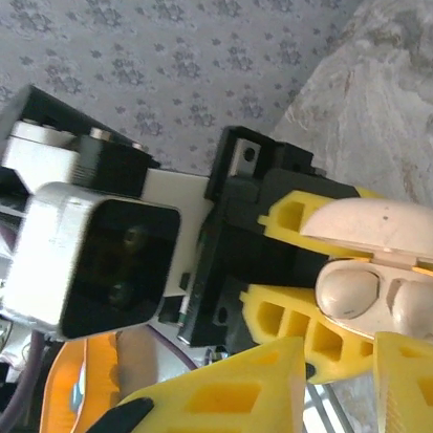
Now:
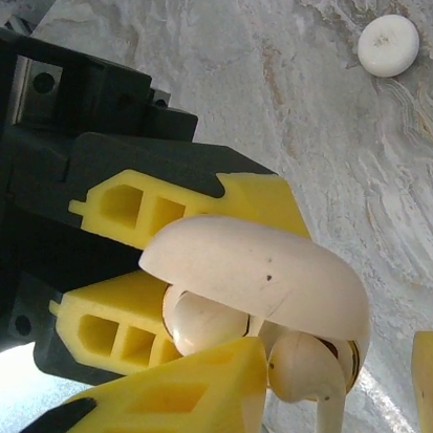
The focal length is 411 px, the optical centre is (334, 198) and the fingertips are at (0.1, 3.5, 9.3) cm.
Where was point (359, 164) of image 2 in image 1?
out of view
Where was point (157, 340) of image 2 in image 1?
[311, 322]
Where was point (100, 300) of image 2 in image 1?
[273, 289]
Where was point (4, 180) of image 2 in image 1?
[223, 209]
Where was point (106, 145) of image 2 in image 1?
[283, 176]
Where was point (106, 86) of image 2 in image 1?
[285, 156]
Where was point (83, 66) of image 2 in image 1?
[272, 147]
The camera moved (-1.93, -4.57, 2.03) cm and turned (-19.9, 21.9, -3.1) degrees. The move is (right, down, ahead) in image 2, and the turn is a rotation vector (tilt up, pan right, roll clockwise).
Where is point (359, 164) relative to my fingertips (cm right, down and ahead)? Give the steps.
In image 1: out of view, so can't triangulate
Estimated depth ~ 33.5 cm
Right of the camera = (x - centre x) * depth / focal length = (359 - 334) * 33.5 / 411 = 2.0 cm
Down from the camera = (y - centre y) * depth / focal length = (164 - 198) * 33.5 / 411 = -2.8 cm
From the fingertips = (right, down, depth) - fingertips = (2.0, -2.8, 33.5) - (0.1, 3.5, 9.3) = (1.9, -6.3, 24.2) cm
Between the fingers? no
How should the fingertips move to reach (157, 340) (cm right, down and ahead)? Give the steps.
In image 1: (311, 322)
Lens distortion: small
With the camera's turn undone = (311, 322) rotated by (19.9, -21.9, 3.1) degrees = (141, 173)
Parallax in y = 173 - 340 = -167 px
Pixels from centre = 173 - 198 = -25 px
Depth = (focal length * move down - pixels from centre * move ahead) / parallax = (411 * (-4.57) - (-25) * 2.03) / (-167) = (-1878.27 - (-50.75)) / (-167) = -1827.52 / (-167) = 10.9 cm
Right of the camera = (x - centre x) * depth / focal length = (157 - 334) * 10.9 / 411 = -4.7 cm
Down from the camera = (y - centre y) * depth / focal length = (340 - 198) * 10.9 / 411 = 3.8 cm
From the fingertips = (right, down, depth) - fingertips = (-4.7, 3.8, 10.9) - (0.1, 3.5, 9.3) = (-4.8, 0.3, 1.6) cm
Between the fingers? maybe
